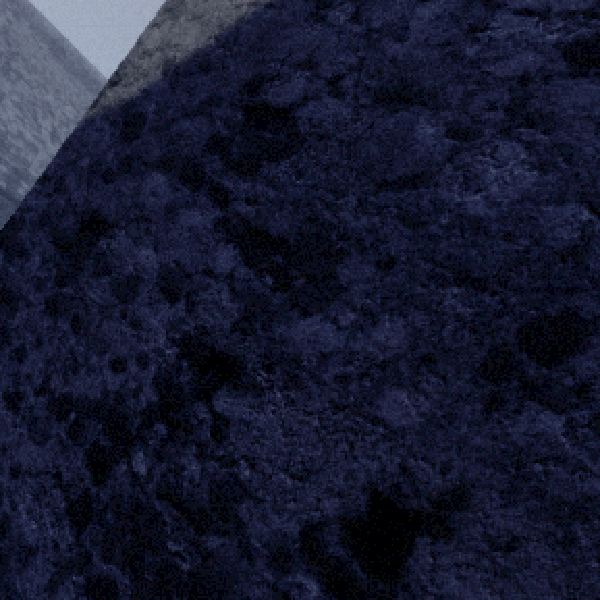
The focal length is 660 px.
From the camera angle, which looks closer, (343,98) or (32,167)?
(343,98)

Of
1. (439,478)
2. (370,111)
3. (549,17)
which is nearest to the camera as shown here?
(439,478)

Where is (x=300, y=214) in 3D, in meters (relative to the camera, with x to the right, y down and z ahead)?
(-0.01, -0.31, 2.65)

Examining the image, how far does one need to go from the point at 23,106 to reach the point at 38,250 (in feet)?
78.0

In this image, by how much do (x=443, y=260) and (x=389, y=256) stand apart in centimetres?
19

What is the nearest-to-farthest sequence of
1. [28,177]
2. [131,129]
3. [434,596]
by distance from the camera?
[434,596] < [131,129] < [28,177]

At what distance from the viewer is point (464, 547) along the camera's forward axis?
172cm

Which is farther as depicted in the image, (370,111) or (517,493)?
(370,111)

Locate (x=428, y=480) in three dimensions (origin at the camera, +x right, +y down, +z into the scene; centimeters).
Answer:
(35, 51, 186)

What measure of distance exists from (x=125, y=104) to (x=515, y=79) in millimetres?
2199

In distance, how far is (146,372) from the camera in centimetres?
267

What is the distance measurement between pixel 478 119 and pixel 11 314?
245 centimetres

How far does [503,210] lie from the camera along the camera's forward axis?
86.2 inches

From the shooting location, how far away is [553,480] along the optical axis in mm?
1708

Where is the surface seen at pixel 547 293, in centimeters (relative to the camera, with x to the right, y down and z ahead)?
(67, 0, 198)

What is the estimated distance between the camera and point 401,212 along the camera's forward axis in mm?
2391

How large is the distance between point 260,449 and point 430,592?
73 cm

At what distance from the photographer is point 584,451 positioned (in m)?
1.71

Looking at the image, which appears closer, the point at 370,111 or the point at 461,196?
the point at 461,196

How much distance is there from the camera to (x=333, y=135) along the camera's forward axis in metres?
2.76

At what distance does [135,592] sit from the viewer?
2.15 metres

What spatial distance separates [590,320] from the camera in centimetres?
188

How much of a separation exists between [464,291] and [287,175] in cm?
99
